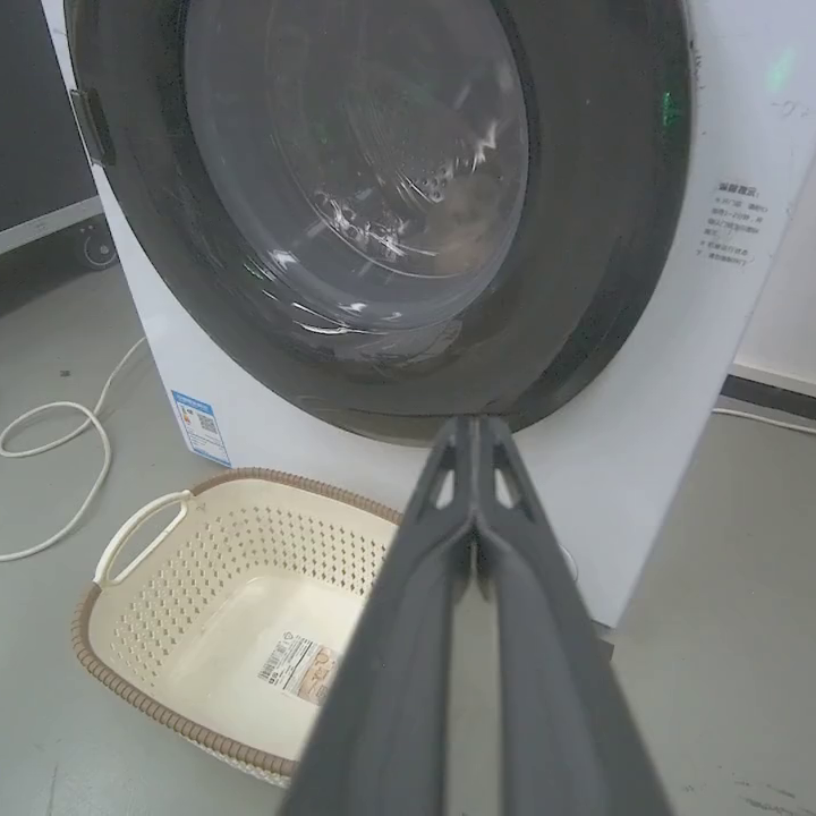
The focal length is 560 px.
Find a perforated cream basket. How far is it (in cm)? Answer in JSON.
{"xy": [214, 627], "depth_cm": 60.4}
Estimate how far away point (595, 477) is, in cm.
48.1
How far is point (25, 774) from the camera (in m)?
0.490
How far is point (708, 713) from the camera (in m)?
0.559
